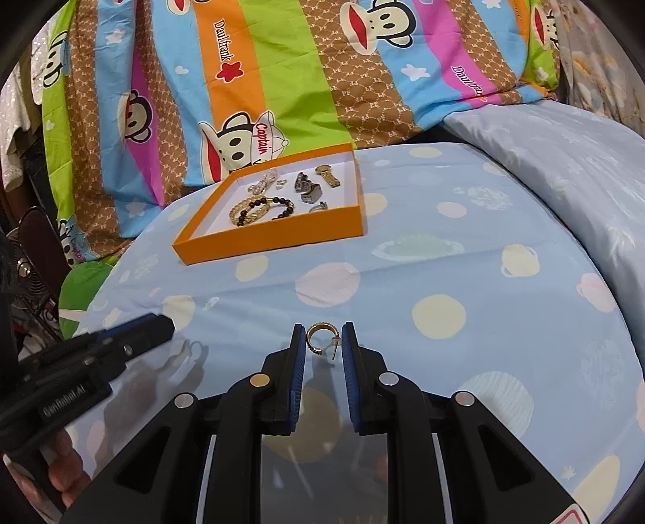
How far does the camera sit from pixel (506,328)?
4.8 inches.
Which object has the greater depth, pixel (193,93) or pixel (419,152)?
Pixel (193,93).
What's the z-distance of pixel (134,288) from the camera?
10.7 inches.
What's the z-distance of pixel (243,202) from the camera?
12.9 inches.
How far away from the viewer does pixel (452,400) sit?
2.6 inches.
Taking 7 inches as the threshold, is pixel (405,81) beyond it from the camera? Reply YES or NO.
YES.
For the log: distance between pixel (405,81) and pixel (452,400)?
23.2 inches.
